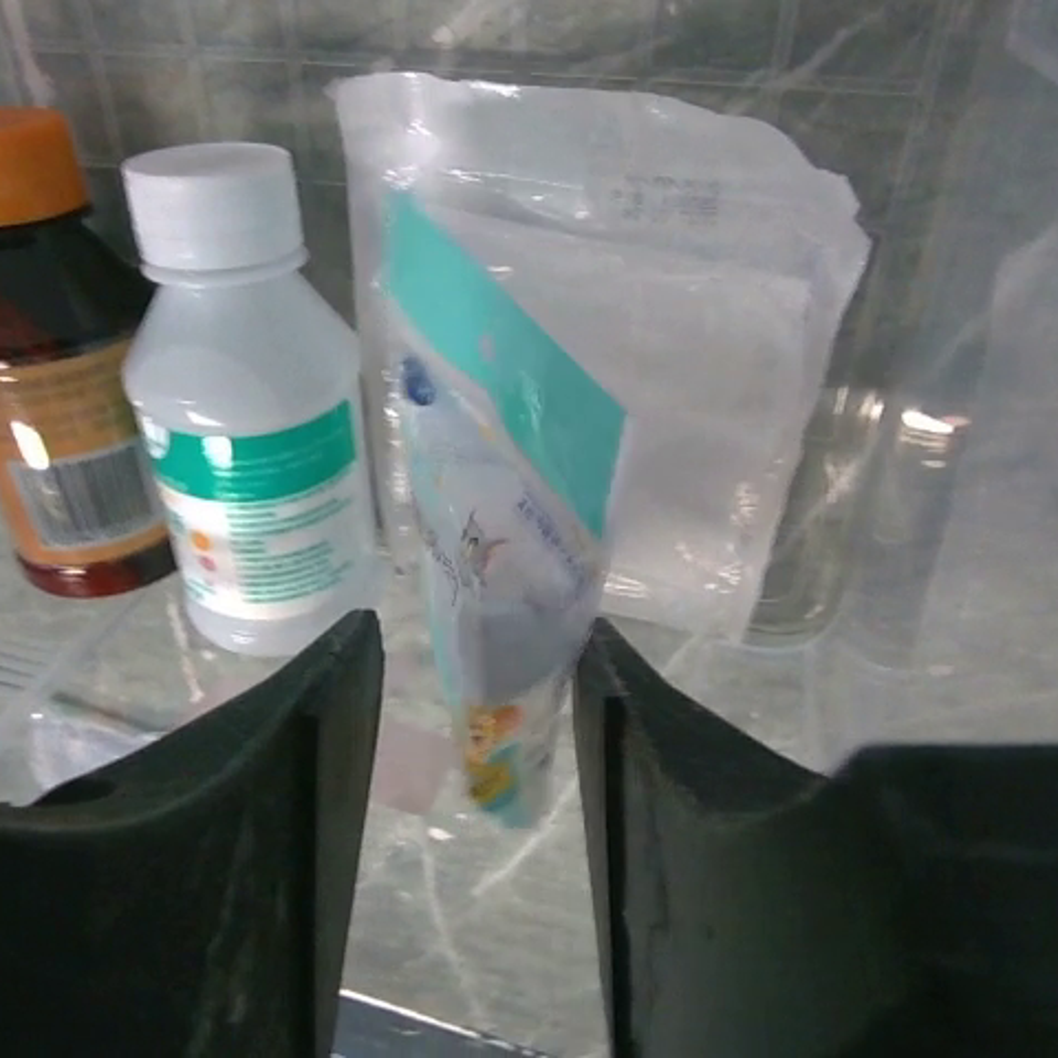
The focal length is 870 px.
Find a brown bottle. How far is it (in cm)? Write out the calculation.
Pixel: (34, 318)
Edge pixels: (14, 109), (70, 595)
Size in the image = √((70 - 14)² + (595 - 109)²) = 489 px
True size ≈ 10.0 cm
Depth = focal length × true size / size in the image = 870 × 10.0 / 489 = 17.8 cm
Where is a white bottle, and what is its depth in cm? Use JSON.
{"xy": [243, 364], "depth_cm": 15.4}
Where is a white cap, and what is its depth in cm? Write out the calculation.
Pixel: (210, 203)
Edge pixels: (132, 212), (297, 200)
Size in the image = √((297 - 132)² + (212 - 200)²) = 165 px
True size ≈ 2.8 cm
Depth = focal length × true size / size in the image = 870 × 2.8 / 165 = 14.8 cm
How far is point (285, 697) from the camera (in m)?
0.104
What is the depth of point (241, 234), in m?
0.145
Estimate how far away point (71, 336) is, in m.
0.166
